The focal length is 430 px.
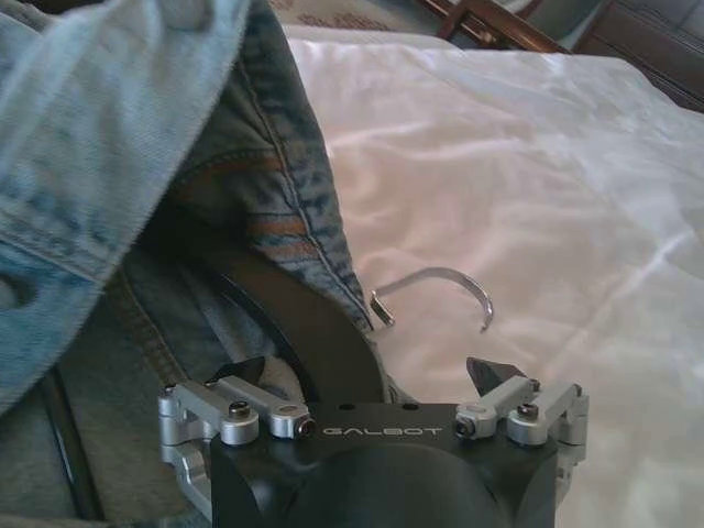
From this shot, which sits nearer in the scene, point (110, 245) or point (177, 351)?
point (110, 245)

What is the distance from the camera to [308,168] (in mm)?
239

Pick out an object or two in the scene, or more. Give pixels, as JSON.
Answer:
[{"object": "hanger", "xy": [330, 330]}]

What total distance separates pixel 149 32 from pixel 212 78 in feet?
0.094

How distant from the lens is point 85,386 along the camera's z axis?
20.3 centimetres

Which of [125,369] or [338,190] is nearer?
[125,369]

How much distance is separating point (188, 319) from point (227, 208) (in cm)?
6.5

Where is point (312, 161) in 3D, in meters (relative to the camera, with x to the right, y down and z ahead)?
(-0.019, -0.059, 0.240)

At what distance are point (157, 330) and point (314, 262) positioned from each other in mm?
91

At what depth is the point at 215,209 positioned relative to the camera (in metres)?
0.240

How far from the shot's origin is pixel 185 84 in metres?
0.169

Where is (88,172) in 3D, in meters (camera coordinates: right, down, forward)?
(-0.093, -0.034, 0.153)

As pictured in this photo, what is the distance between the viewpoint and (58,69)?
0.151 m

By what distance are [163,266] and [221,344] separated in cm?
5.5

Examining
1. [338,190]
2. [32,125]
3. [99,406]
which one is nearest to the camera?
[32,125]

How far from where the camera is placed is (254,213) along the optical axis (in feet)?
0.790

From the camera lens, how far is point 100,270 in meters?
0.155

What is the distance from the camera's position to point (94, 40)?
0.515ft
